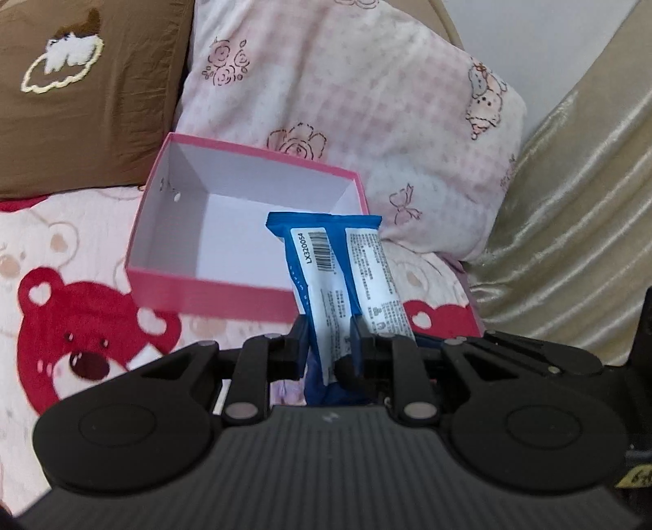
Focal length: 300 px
Estimate how far from the lens the spot at (315, 206) is.
0.507 m

So how far is the spot at (489, 109) from the spot at (472, 422)?
0.564 m

dist the spot at (351, 233) to the spot at (151, 99)?
0.368 m

Which is nearer to the camera, would you say: the spot at (151, 99) or the spot at (472, 422)?
the spot at (472, 422)

How far does the spot at (320, 128) lie from the point of view of this shot?
0.435 m

Which of the spot at (308, 204) or the spot at (351, 233) is the shorter distance from the camera?
the spot at (351, 233)

